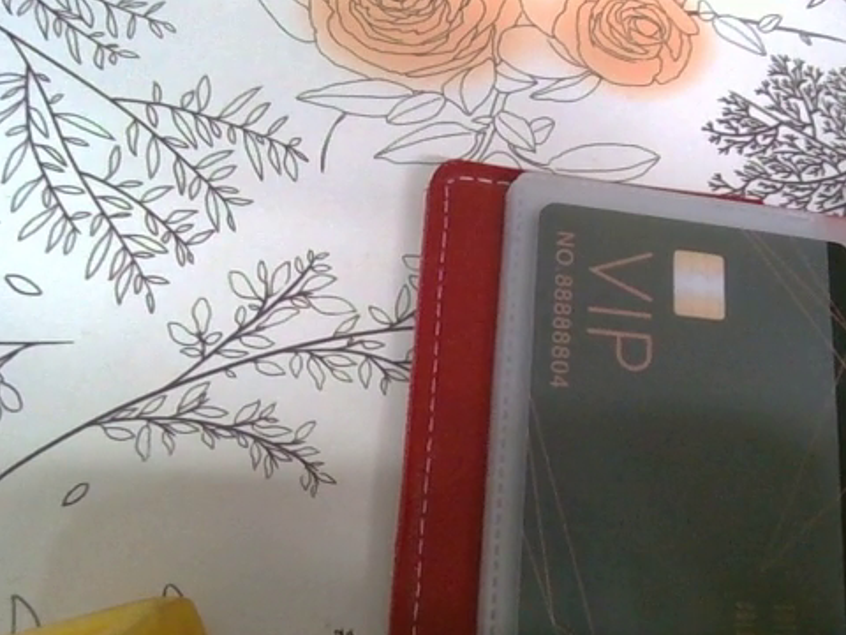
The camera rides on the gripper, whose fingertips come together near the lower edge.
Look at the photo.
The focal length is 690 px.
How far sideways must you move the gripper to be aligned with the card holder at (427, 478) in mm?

16 millimeters to the left

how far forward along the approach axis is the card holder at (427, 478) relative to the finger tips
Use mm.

13 millimeters

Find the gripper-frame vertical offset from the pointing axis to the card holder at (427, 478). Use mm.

15 millimeters up

